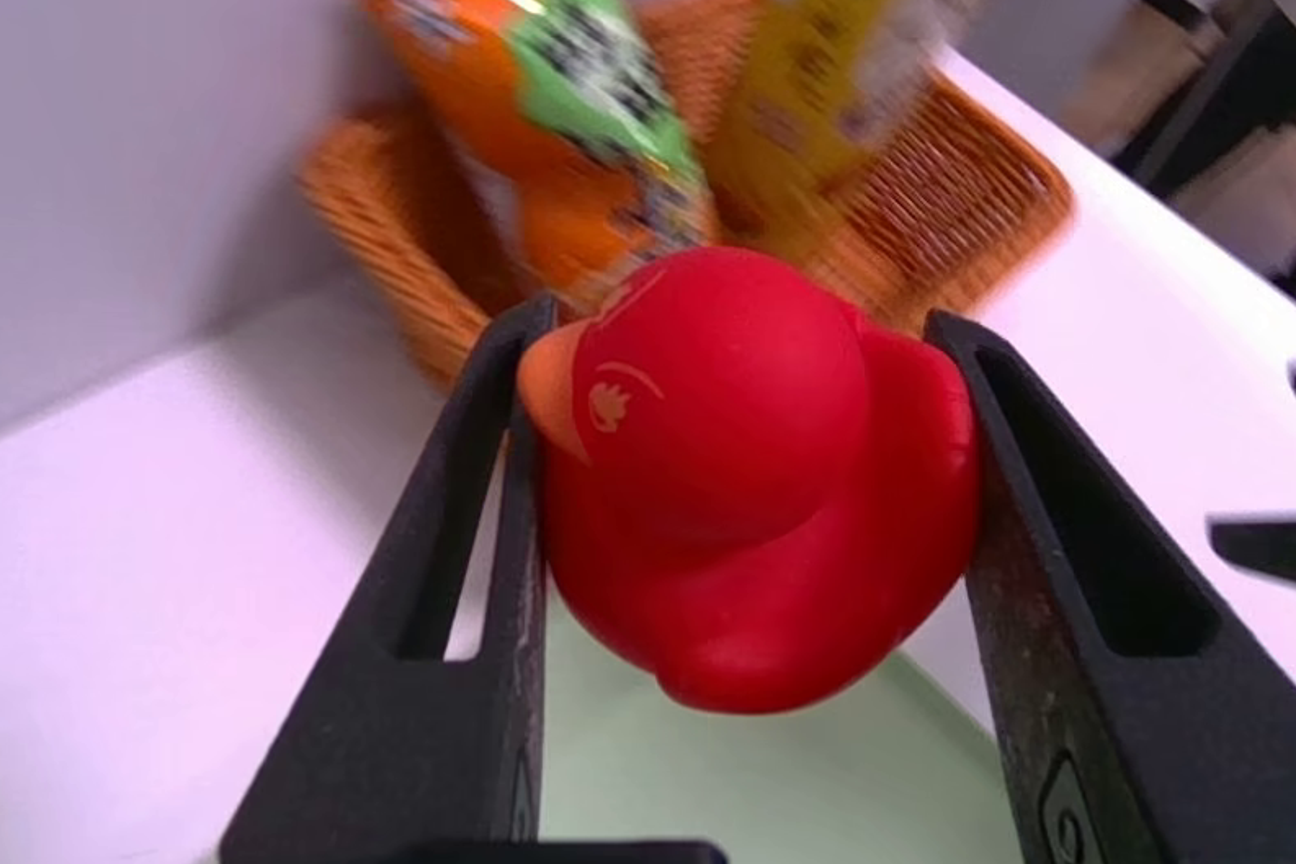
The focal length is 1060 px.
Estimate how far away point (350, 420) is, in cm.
39.6
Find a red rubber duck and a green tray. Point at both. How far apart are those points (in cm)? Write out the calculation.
Red rubber duck: pixel (754, 423), depth ≈ 10.2 cm
Green tray: pixel (847, 802), depth ≈ 35.1 cm
Difference in the image plane ≈ 15.0 cm
Depth difference = 35.1 - 10.2 = 24.9 cm
Total distance = √(difference in the image plane² + depth difference²) = √(15.0² + 24.9²) = 29.1 cm
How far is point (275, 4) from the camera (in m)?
0.319
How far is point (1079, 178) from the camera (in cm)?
63.2
